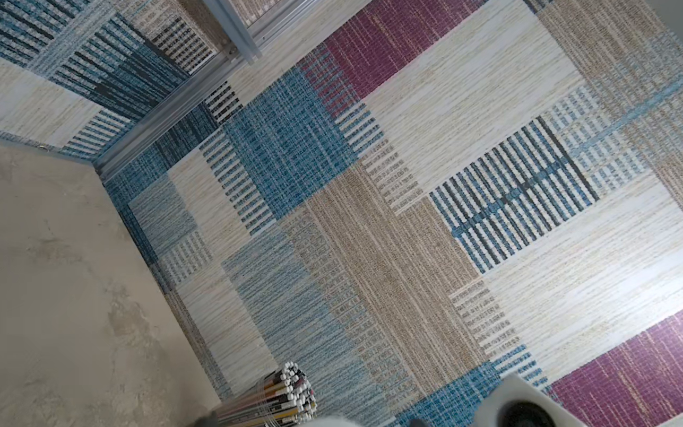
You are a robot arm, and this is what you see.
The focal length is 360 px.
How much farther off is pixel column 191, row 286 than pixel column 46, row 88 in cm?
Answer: about 18.9 cm
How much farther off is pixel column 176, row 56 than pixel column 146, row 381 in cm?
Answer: about 14.7 cm
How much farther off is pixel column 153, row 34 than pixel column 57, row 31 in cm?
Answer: about 10.7 cm
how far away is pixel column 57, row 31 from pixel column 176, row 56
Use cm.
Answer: about 19.5 cm
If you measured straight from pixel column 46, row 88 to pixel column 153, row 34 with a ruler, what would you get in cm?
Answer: about 17.8 cm
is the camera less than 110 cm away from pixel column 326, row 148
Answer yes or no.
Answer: yes
